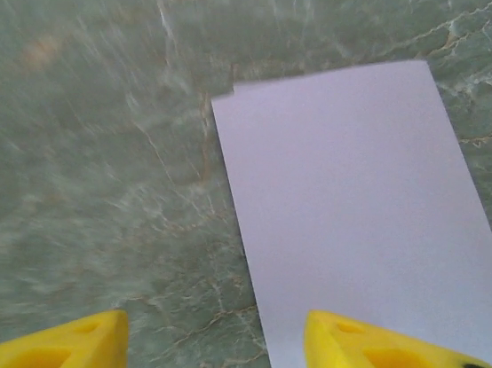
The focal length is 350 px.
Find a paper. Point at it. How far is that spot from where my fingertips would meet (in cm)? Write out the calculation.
Where the fingertips would meet: pixel (218, 327), depth ~ 9.3 cm
Paper: pixel (364, 225), depth ~ 14.9 cm
Ahead = object depth - fingertip depth = 14.9 - 9.3 = 5.6 cm
Right of the fingertips ~ 6.3 cm
Down from the fingertips ~ -2.3 cm
Total distance = sqrt(ahead**2 + right**2 + down**2) = sqrt(5.6**2 + 6.3**2 + (-2.3)**2) = 8.7 cm
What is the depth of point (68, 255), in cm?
15.0
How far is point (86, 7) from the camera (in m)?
0.17
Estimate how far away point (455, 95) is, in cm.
15.9
